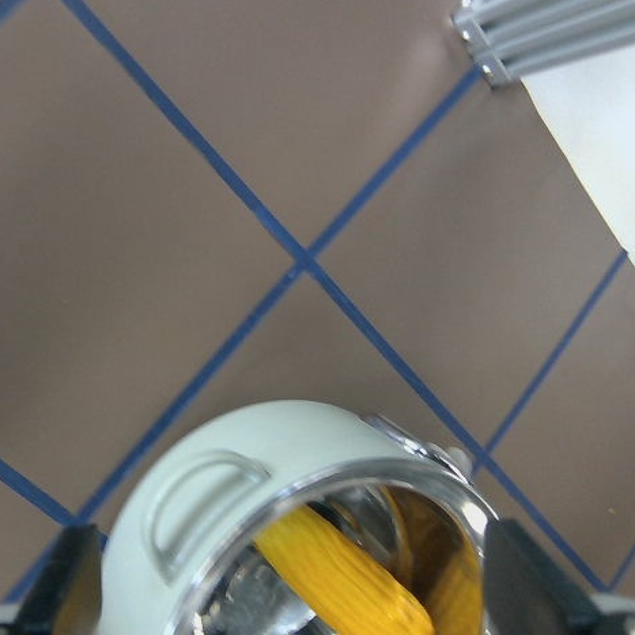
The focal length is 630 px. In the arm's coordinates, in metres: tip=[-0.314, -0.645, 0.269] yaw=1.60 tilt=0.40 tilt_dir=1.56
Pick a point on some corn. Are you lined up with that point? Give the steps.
Corn: pixel (350, 590)
Going straight down, the gripper lands at: (95, 355)
Error right in the picture ≈ 0.131 m
Error up in the picture ≈ -0.141 m
Picture right, in the arm's axes = (cos(yaw), sin(yaw)) = (cos(1.60), sin(1.60)) = (-0.029, 1.000)
Picture up, in the arm's axes = (-sin(yaw), cos(yaw)) = (-1.000, -0.029)
Move = error right · picture right + error up · picture up = 0.131 · (-0.029, 1.000) + (-0.141) · (-1.000, -0.029) = (0.137, 0.135) m
New position = tip + move = (-0.314, -0.645) + (0.137, 0.135) = (-0.177, -0.510) m
Length of the move = √(0.137² + 0.135²) = 0.192 m
Lined up (within 0.02 m)? 0.192 ≥ 0.02, so no
